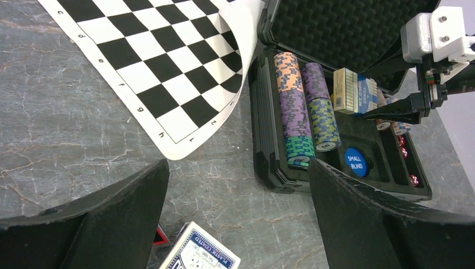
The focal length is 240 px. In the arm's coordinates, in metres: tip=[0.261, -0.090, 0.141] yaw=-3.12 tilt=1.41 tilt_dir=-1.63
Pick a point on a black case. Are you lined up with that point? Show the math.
Black case: at (285, 180)
Going straight down, the gripper lands at: (178, 208)
Gap right in the image ≈ 0.105 m
Gap up in the image ≈ 0.033 m
Image right, in the arm's axes = (cos(yaw), sin(yaw)) = (cos(-3.12), sin(-3.12)) = (-1.000, -0.022)
Image up, in the arm's axes = (-sin(yaw), cos(yaw)) = (0.022, -1.000)
Move = gap right * image right + gap up * image up = 0.105 * (-1.000, -0.022) + 0.033 * (0.022, -1.000) = (-0.104, -0.035) m
New position = tip + move = (0.261, -0.090) + (-0.104, -0.035) = (0.157, -0.125) m
Length of the move = sqrt((-0.104)^2 + (-0.035)^2) = 0.110 m
Lined up (within 0.02 m)? 0.110 >= 0.02, so no
